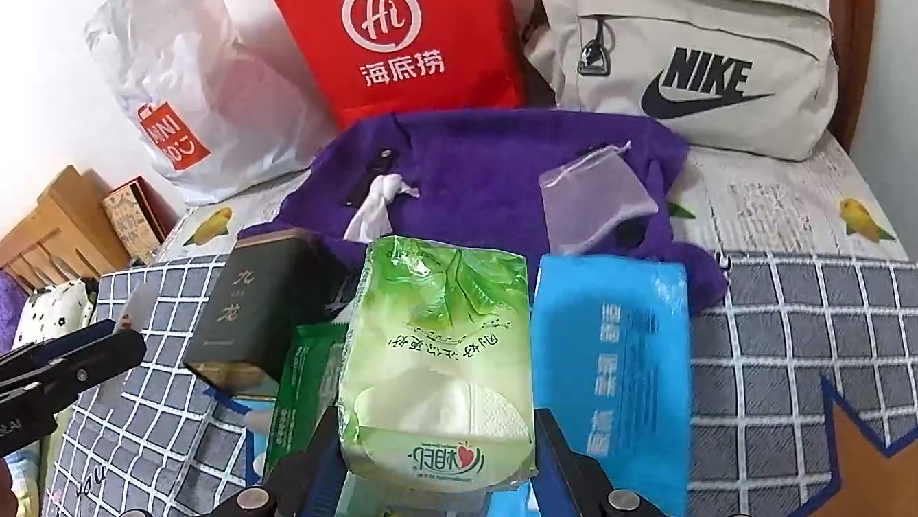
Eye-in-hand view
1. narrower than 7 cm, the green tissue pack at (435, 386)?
Yes
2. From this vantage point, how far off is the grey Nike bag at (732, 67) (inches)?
10.8 in
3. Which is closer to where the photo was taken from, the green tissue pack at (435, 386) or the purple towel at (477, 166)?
The green tissue pack
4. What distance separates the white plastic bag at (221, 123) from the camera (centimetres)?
39.7 cm
